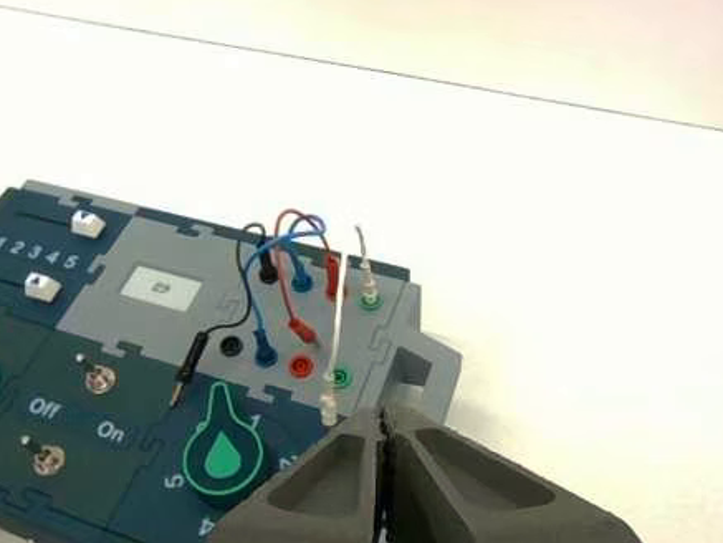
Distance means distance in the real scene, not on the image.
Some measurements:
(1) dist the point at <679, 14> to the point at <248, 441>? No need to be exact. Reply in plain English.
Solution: A straight line from the point at <679, 14> to the point at <248, 441> would be 47 centimetres long.
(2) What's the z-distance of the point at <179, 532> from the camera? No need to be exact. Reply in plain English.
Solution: The point at <179, 532> has a depth from the camera of 35 centimetres.
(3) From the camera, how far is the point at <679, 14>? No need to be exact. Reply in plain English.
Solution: Relative to the camera, the point at <679, 14> sits at a depth of 56 centimetres.
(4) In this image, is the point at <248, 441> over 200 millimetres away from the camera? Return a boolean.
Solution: true
